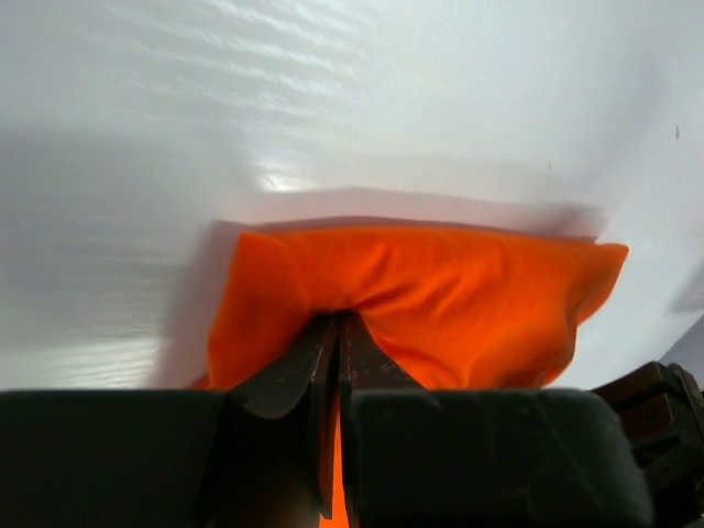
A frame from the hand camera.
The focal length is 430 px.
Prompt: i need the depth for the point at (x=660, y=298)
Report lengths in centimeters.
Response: About 39.5 centimeters.

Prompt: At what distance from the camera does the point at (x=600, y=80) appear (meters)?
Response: 0.152 meters, roughly.

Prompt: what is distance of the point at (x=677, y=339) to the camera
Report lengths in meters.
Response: Looks like 0.583 meters.

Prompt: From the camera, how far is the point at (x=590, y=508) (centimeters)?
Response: 2.8 centimeters or so.

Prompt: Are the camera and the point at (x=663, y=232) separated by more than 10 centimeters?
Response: Yep.

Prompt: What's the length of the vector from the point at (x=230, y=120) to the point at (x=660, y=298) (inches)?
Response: It's about 17.2 inches.

